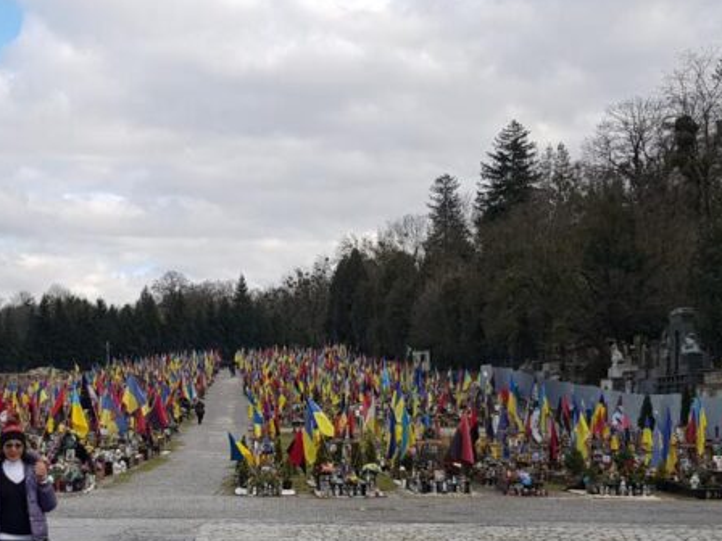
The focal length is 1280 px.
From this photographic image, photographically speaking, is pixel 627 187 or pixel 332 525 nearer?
pixel 332 525

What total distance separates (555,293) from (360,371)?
1580 centimetres

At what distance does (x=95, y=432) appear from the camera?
41177 millimetres

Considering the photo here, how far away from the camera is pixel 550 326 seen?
66.3 m

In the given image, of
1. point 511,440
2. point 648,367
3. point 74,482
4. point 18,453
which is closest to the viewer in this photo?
point 18,453

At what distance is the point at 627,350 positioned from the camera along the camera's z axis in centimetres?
6907

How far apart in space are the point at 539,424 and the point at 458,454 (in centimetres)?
764

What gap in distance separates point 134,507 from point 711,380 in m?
31.4

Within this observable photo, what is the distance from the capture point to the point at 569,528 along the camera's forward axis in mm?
20113

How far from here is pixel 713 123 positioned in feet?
224

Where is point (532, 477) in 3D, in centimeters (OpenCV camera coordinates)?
(402, 486, 3024)

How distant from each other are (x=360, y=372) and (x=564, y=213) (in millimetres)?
14964

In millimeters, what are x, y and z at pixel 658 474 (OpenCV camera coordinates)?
(7100, 4885, 31046)

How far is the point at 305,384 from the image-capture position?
65561mm

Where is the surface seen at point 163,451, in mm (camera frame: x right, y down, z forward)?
(-7082, 6512, 45401)

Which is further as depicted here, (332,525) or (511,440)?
(511,440)

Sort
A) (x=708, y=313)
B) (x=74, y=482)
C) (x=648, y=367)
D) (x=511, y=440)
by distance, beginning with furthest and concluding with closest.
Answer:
(x=648, y=367)
(x=708, y=313)
(x=511, y=440)
(x=74, y=482)

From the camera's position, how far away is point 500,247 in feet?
244

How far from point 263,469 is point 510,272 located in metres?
38.8

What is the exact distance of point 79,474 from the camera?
29.9 metres

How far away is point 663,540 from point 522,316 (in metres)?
51.3

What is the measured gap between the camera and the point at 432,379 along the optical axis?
232 feet

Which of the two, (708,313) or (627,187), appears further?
(627,187)
